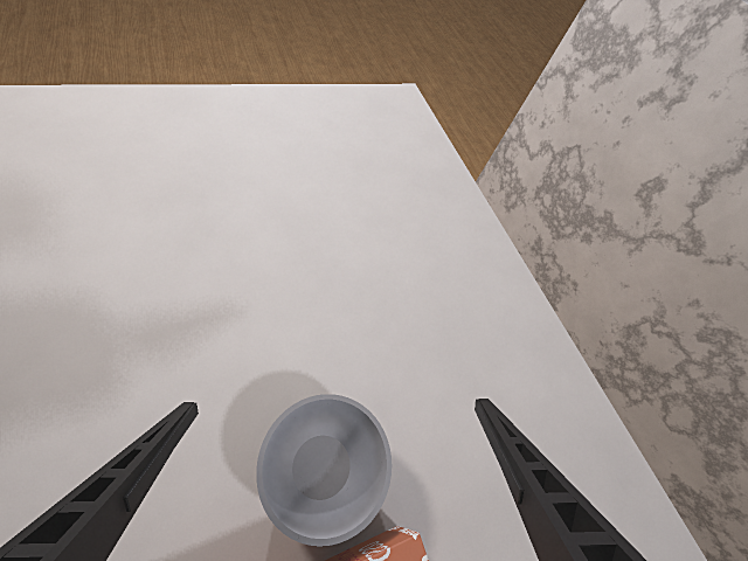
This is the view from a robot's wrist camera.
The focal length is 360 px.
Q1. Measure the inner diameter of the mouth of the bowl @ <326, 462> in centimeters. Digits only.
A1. 7.5

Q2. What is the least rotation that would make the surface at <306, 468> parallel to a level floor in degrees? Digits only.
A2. 0

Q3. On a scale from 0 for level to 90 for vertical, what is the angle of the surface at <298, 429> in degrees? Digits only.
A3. 54

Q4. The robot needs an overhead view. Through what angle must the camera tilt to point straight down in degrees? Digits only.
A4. 33

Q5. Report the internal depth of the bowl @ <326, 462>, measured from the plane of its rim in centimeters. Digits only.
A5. 3.8

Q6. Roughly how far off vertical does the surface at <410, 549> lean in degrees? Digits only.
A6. 90

